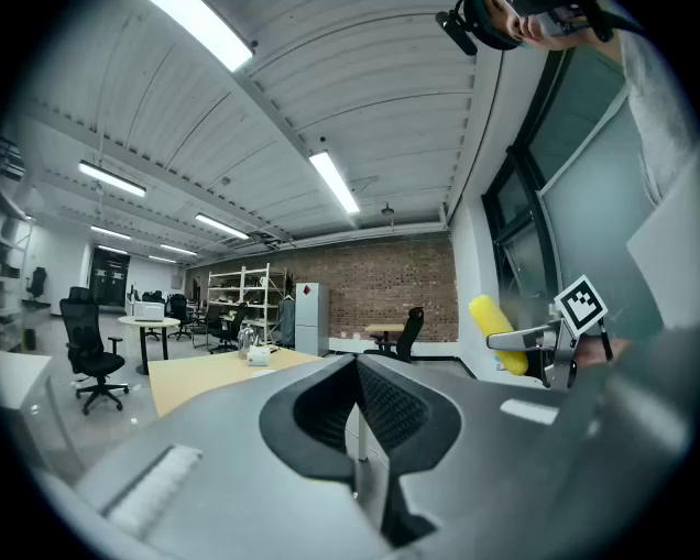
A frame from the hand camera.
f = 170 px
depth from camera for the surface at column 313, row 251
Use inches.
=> 154.5 inches.
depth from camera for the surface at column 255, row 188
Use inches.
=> 86.6 inches.
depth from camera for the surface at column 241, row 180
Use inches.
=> 78.0 inches.
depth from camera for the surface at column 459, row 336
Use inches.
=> 105.7 inches.
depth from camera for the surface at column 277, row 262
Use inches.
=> 166.4 inches.
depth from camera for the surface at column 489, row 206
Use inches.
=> 69.8 inches.
